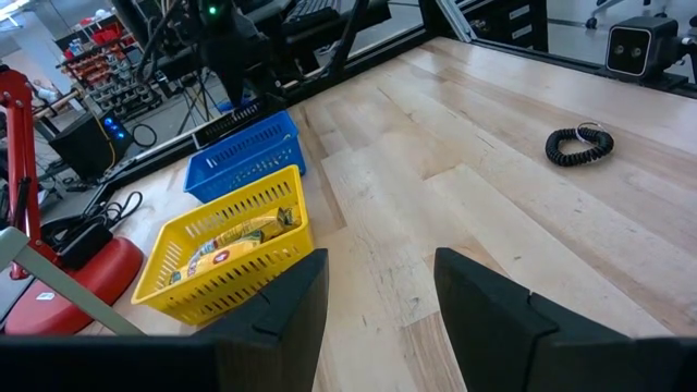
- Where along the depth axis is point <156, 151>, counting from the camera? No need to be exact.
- Around 74 centimetres
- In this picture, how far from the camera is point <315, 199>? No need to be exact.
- Around 40 centimetres
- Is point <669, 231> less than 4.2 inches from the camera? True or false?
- False
